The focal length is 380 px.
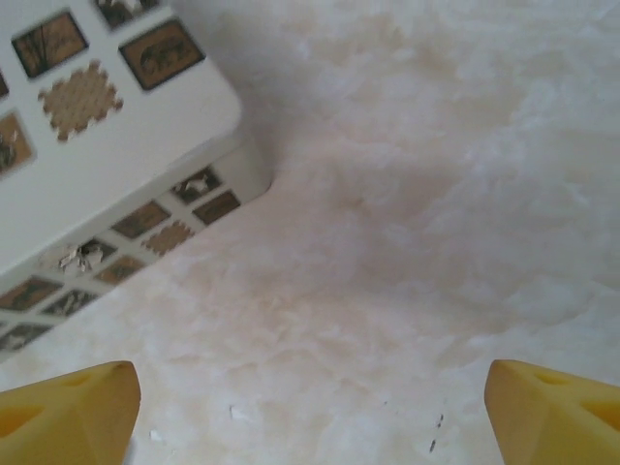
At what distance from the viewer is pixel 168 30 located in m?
0.213

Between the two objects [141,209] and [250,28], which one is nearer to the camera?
[141,209]

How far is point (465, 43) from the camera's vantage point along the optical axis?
0.962ft

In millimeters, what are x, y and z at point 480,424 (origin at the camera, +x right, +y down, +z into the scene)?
(97, 107, 214)

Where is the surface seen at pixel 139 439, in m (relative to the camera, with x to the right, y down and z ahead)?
(-0.104, 0.124, 0.230)

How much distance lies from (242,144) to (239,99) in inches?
0.93

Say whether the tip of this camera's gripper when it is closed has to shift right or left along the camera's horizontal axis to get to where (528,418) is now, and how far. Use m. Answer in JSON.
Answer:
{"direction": "right", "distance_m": 0.044}

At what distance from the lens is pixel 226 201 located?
0.252 m

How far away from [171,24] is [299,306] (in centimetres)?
18.3

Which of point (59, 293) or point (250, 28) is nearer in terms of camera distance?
point (59, 293)

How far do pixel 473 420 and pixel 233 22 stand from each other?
345mm

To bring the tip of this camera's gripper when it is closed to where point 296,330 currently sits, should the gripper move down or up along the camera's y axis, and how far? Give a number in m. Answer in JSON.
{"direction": "down", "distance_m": 0.024}

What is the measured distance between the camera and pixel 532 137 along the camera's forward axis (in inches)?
10.40

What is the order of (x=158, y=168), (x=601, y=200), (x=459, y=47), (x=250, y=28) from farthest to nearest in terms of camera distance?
(x=250, y=28)
(x=459, y=47)
(x=601, y=200)
(x=158, y=168)

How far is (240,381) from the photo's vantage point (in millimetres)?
235

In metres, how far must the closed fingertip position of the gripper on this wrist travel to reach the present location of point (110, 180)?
0.151

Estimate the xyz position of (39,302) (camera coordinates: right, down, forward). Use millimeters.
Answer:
(-158, 39, 220)

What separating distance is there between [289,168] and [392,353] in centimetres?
14.4

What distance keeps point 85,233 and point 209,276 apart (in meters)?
0.085

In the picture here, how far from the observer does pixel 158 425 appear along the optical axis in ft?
0.759

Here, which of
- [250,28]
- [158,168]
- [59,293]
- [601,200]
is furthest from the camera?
[250,28]

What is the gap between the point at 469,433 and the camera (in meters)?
0.214

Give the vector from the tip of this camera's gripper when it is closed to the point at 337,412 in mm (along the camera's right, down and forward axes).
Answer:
(16, 68, 131)

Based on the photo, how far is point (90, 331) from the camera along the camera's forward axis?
0.253 metres

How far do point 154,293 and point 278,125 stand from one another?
15.0 cm

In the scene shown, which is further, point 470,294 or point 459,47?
point 459,47

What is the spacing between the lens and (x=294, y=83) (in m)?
0.297
